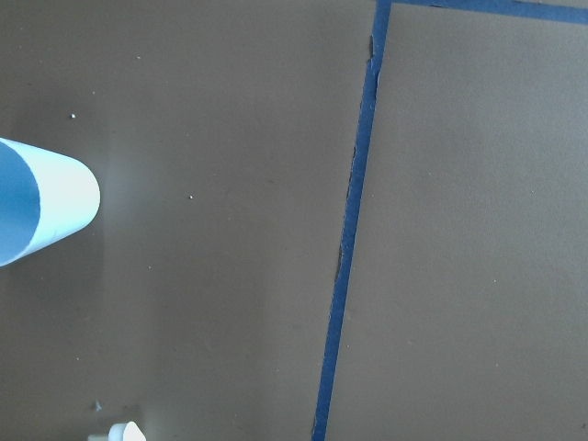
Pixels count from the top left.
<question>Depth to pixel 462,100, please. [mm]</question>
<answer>approx. 295 millimetres</answer>
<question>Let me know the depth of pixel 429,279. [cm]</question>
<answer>approx. 31 centimetres</answer>
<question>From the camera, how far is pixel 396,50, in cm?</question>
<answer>approx. 29 centimetres</answer>
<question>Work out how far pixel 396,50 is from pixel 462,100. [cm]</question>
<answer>approx. 6 centimetres</answer>
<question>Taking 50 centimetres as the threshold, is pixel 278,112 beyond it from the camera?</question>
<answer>nope</answer>
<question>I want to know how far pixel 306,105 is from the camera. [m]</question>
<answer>approx. 0.30 metres</answer>
